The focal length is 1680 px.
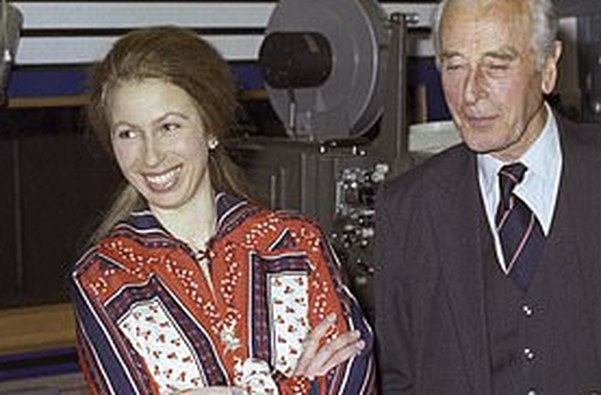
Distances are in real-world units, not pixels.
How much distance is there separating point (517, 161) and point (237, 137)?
1549 mm

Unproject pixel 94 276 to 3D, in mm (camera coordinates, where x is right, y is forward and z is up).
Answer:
(-419, 3401, -161)

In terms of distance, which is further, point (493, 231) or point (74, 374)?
point (74, 374)

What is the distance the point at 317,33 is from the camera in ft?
15.8

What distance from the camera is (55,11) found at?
20.7 ft

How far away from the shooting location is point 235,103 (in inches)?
143

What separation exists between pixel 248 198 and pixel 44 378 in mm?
1746

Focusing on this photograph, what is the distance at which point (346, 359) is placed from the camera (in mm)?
3339

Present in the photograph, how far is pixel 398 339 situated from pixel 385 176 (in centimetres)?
92

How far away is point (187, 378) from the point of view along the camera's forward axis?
3313mm

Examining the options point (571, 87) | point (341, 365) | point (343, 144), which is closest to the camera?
point (341, 365)

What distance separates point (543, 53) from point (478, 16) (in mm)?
164

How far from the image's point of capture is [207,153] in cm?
355

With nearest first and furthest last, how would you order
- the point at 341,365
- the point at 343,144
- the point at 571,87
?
the point at 341,365
the point at 343,144
the point at 571,87

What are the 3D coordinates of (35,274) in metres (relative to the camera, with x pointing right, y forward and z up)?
(-0.96, 6.10, -0.28)

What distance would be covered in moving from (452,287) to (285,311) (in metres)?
0.37

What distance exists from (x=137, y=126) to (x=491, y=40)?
787mm

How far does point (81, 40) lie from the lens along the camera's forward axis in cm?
635

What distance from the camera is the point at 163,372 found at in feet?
10.9

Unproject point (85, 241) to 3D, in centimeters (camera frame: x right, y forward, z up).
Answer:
(-51, 398, -11)

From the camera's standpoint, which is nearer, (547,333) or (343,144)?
(547,333)

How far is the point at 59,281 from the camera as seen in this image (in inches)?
241
